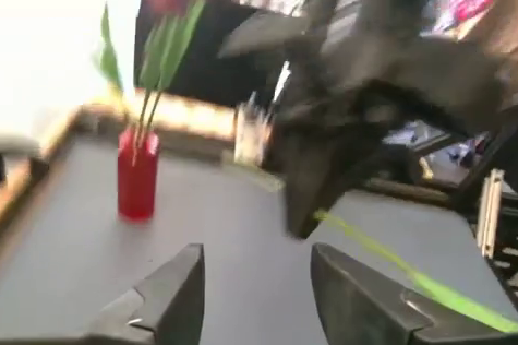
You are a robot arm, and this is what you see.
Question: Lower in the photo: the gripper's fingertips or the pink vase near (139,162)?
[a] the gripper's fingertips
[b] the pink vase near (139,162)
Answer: a

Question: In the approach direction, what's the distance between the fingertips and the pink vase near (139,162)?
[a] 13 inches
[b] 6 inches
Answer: a

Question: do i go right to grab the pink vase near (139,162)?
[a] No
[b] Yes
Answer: a

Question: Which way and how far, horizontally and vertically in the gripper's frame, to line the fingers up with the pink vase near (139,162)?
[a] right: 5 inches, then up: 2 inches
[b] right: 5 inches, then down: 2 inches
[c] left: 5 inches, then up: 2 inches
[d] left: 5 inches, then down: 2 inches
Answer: d

